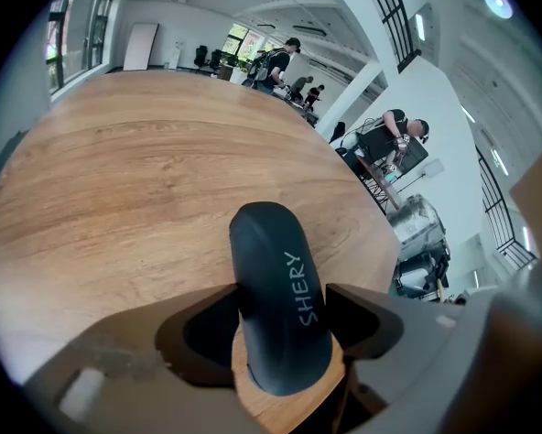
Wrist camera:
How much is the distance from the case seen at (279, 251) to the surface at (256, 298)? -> 0.042 m
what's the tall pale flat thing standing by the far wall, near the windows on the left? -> it looks like a white board or panel standing upright.
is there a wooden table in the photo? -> yes, there is
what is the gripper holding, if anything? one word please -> case
